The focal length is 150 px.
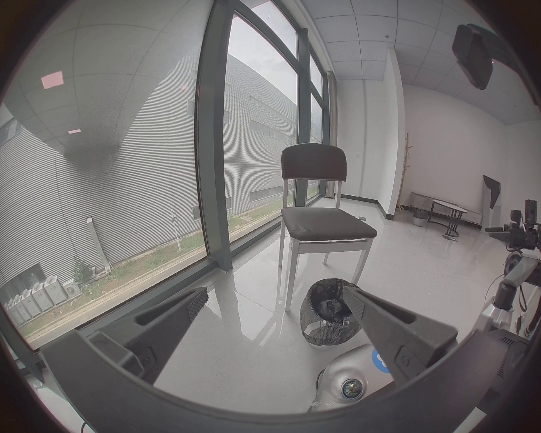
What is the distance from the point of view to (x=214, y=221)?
31.61 inches

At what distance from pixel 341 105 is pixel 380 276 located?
3.595 meters

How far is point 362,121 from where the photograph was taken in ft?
8.327

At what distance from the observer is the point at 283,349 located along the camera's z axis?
46.1 centimetres

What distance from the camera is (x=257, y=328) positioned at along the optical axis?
21.77 inches

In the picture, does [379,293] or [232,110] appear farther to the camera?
[232,110]

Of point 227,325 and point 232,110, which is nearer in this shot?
point 227,325

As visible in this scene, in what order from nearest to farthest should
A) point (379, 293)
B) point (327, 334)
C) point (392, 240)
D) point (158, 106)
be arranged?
point (327, 334), point (158, 106), point (379, 293), point (392, 240)

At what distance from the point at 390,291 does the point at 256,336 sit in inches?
33.08

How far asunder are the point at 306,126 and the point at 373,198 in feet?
7.749

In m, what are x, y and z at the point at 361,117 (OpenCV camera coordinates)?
(2.031, -2.221, 2.518)

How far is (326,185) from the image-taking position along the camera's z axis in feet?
10.246

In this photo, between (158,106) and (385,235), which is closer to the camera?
(158,106)

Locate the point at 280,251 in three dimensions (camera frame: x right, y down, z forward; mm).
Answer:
(68, 226, 964)

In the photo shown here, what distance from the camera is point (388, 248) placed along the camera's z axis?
1166mm

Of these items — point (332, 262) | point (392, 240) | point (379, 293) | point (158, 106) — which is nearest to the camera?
point (158, 106)

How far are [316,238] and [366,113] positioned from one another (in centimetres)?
364.5

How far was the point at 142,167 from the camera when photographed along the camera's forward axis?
510 millimetres

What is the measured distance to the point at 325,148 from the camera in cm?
74.6

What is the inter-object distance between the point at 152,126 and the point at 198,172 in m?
0.347

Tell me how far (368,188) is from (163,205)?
3.648 meters

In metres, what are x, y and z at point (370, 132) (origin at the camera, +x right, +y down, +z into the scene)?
(2.205, -1.862, 2.524)

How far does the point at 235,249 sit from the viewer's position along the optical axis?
42.23 inches
